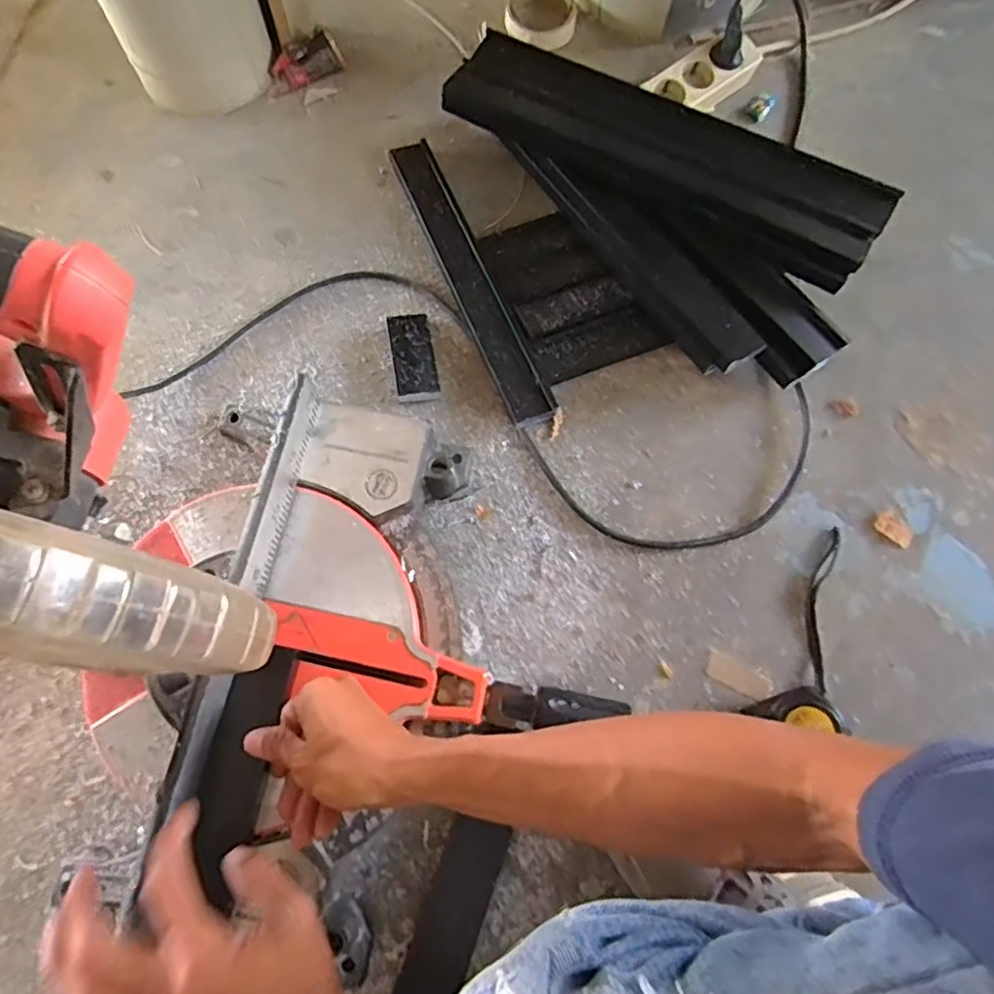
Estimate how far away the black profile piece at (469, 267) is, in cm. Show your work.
Opposite edges: (403, 146), (540, 424)
Real size ≈ 33.7 cm
Apparent size = √((540 - 403)² + (424 - 146)²) = 310 px
Focal length ≈ 660 px
Depth = focal length × real size / apparent size = 660 × 33.7 / 310 = 71.7 cm
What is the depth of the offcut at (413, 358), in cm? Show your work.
Opposite edges: (407, 314), (420, 401)
Real size ≈ 9.2 cm
Apparent size = √((420 - 407)² + (401 - 314)²) = 88 px
Depth = focal length × real size / apparent size = 660 × 9.2 / 88 = 69.0 cm
